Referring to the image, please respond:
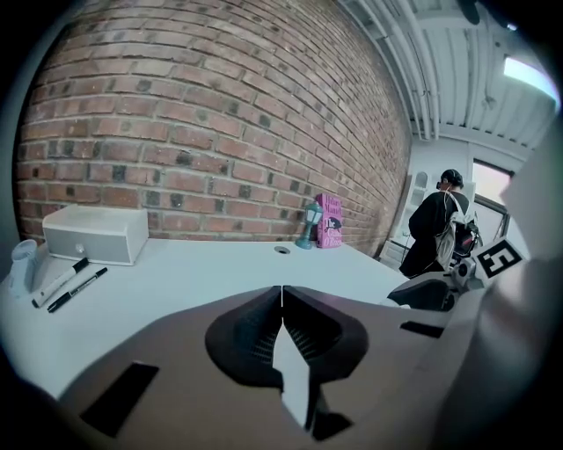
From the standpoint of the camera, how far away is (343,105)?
19.39 inches

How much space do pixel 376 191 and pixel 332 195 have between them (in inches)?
27.46

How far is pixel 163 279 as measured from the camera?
190 millimetres

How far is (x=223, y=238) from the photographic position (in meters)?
0.42

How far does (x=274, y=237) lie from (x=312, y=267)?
8.07 inches

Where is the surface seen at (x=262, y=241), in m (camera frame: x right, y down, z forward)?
(-0.069, 0.069, 0.510)

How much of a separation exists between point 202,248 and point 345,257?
54.5cm

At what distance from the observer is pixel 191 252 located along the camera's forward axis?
299mm

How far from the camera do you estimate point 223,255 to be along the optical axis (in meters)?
0.34

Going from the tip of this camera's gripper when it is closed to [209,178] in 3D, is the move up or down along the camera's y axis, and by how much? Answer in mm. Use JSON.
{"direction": "up", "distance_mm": 179}

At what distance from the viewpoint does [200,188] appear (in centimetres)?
33.0

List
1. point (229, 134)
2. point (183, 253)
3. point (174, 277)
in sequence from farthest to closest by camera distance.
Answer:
1. point (229, 134)
2. point (183, 253)
3. point (174, 277)

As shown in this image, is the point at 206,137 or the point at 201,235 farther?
the point at 201,235

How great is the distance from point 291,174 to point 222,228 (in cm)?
31.4

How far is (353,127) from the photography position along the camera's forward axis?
1.902ft

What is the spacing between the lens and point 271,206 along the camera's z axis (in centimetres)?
48.0

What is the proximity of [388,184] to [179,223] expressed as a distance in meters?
1.73

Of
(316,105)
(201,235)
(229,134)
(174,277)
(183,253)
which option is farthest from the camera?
(316,105)

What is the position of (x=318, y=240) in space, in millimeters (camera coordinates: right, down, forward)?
(169, 74, 564)

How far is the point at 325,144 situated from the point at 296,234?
1.388 feet

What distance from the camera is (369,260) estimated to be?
0.57 m

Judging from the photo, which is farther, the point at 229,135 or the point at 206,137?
the point at 229,135

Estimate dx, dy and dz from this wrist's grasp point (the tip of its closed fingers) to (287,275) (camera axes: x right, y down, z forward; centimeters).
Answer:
(1.0, 8.0, 21.5)

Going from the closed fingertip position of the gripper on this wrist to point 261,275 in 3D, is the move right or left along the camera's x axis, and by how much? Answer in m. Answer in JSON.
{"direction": "left", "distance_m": 0.052}

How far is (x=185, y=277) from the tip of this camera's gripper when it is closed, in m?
0.23

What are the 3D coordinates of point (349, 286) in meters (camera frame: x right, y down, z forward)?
(0.198, 0.179, 0.333)

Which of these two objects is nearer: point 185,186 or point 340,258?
point 185,186
